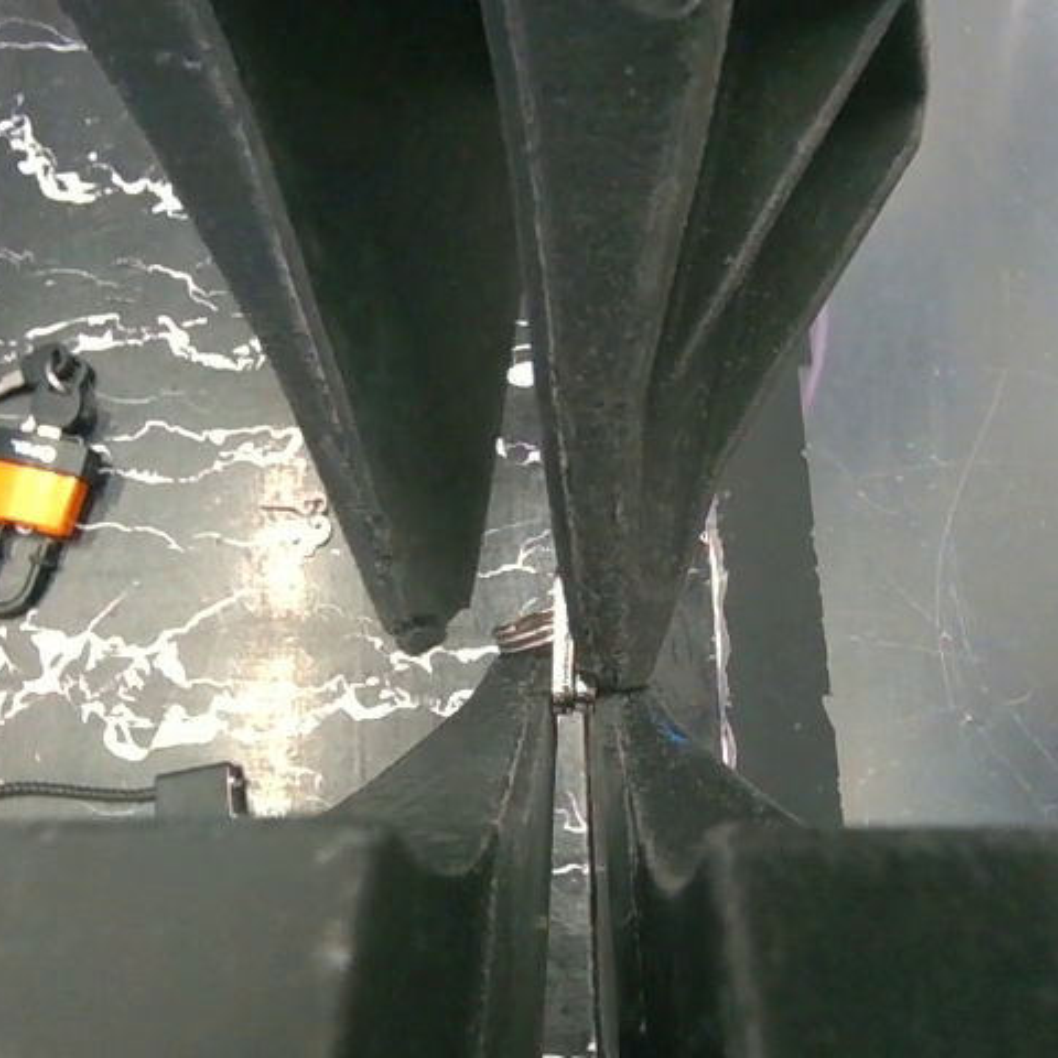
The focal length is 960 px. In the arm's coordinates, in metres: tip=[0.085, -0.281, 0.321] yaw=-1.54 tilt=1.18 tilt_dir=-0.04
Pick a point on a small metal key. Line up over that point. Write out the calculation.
Small metal key: at (567, 691)
Spot straight below the gripper: (571, 651)
Error right in the image: about -0.005 m
Error up in the image: about -0.010 m
Image right, in the arm's axes = (cos(yaw), sin(yaw)) = (cos(-1.54), sin(-1.54)) = (0.031, -1.000)
Image up, in the arm's axes = (-sin(yaw), cos(yaw)) = (1.000, 0.031)
Move = error right * image right + error up * image up = -0.005 * (0.031, -1.000) + (-0.010) * (1.000, 0.031) = (-0.010, 0.005) m
Target = tip + move = (0.085, -0.281) + (-0.010, 0.005) = (0.075, -0.276) m
Length of the move = sqrt((-0.010)^2 + 0.005^2) = 0.011 m
Lined up already (within 0.02 m)? 0.011 < 0.02, so yes
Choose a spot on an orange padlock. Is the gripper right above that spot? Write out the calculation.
Orange padlock: at (34, 492)
Spot straight below the gripper: (571, 651)
Error right in the image: about -0.204 m
Error up in the image: about 0.119 m
Image right, in the arm's axes = (cos(yaw), sin(yaw)) = (cos(-1.54), sin(-1.54)) = (0.031, -1.000)
Image up, in the arm's axes = (-sin(yaw), cos(yaw)) = (1.000, 0.031)
Move = error right * image right + error up * image up = -0.204 * (0.031, -1.000) + 0.119 * (1.000, 0.031) = (0.113, 0.208) m
Target = tip + move = (0.085, -0.281) + (0.113, 0.208) = (0.198, -0.073) m
Length of the move = sqrt(0.113^2 + 0.208^2) = 0.237 m
Lined up (within 0.02 m)? 0.237 >= 0.02, so no
